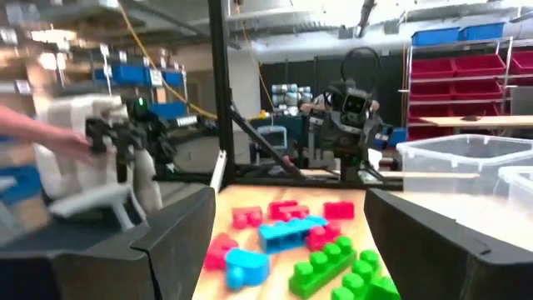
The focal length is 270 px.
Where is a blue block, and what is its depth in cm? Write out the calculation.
Position in the image: (281, 236)
Opposite edges: (291, 220), (296, 246)
Size in pixels = sqrt((296 - 291)^2 + (246 - 220)^2) = 26 px
Actual size: about 4.6 cm
Distance from the camera = focal length * actual size / size in pixels = 270 * 4.6 / 26 = 47.8 cm
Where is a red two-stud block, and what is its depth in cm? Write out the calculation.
Position in the image: (222, 244)
Opposite edges: (209, 270), (229, 236)
Size in pixels = sqrt((229 - 209)^2 + (270 - 236)^2) = 39 px
Actual size: about 6.3 cm
Distance from the camera = focal length * actual size / size in pixels = 270 * 6.3 / 39 = 43.6 cm
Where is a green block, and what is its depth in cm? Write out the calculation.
Position in the image: (330, 261)
Opposite edges: (311, 253), (331, 279)
Size in pixels = sqrt((331 - 311)^2 + (279 - 253)^2) = 33 px
Actual size: about 4.5 cm
Distance from the camera = focal length * actual size / size in pixels = 270 * 4.5 / 33 = 36.8 cm
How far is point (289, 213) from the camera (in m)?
0.553
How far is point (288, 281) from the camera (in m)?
0.367
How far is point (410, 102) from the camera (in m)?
4.452
